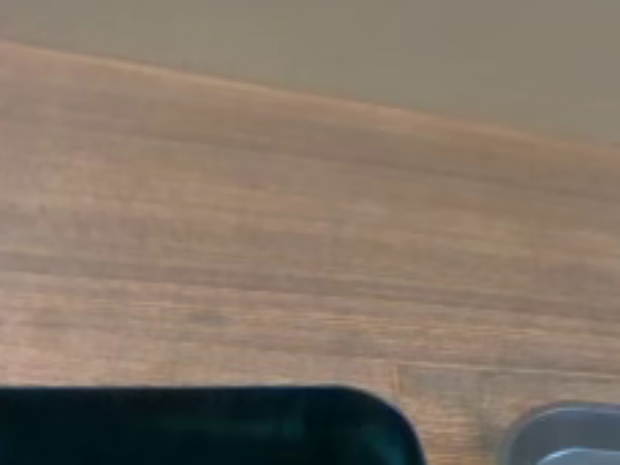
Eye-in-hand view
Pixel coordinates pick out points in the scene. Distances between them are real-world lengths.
From the spot at 507,12 to the spot at 235,265 it is two hundred eighty-three millimetres.
The distance of the spot at 586,175 from the spot at 167,422 is about three hundred eighty-nine millimetres.
The actual distance between the spot at 229,232 and the spot at 534,455 is close to one hundred ninety-three millimetres.
The scene depth at the spot at 237,450 is three hundred ten millimetres.
